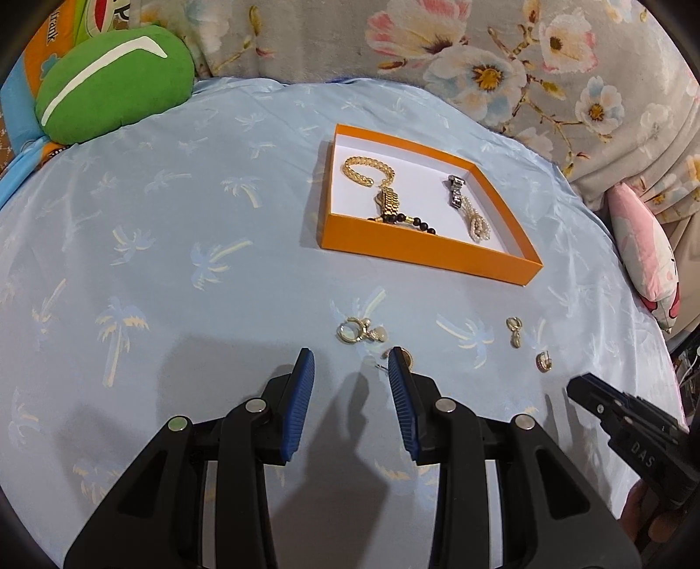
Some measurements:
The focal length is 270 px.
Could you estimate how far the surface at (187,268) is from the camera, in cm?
15.7 centimetres
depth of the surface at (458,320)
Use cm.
18.5 centimetres
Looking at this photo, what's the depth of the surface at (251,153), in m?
0.267 metres
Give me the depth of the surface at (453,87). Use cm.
42.4 centimetres
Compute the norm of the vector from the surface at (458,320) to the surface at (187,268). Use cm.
19.3 centimetres
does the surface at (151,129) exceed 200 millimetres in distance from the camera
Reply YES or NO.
YES
